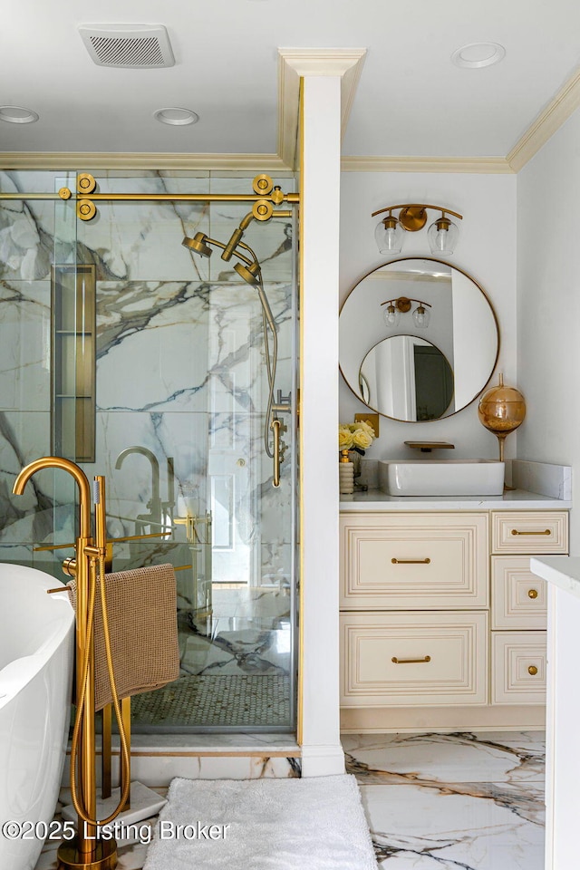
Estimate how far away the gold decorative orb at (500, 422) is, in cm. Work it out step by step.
Opposite edges: (501, 374), (501, 461)
Real size: about 39.3 cm
Size in the image = 461 - 374 = 87 px
Focal length: about 730 px
Depth = focal length * real size / size in the image = 730 * 39.3 / 87 = 329.8 cm
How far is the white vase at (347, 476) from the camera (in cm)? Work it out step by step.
Opposite edges: (346, 461), (346, 494)
Real size: about 13.9 cm
Size in the image = 494 - 461 = 33 px
Depth = focal length * real size / size in the image = 730 * 13.9 / 33 = 307.5 cm
